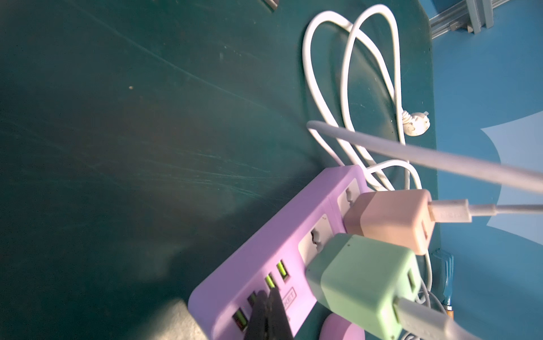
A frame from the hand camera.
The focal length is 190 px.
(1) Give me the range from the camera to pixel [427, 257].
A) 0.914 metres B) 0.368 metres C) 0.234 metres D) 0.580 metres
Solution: B)
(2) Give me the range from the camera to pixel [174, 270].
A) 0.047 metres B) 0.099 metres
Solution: B)
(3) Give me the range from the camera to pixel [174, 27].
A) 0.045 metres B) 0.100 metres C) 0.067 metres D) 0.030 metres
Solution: B)
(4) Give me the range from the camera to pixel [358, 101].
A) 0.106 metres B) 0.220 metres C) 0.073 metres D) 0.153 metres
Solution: B)
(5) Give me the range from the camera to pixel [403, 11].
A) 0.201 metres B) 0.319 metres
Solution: B)
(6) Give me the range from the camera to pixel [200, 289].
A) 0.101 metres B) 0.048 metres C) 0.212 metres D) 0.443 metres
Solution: A)
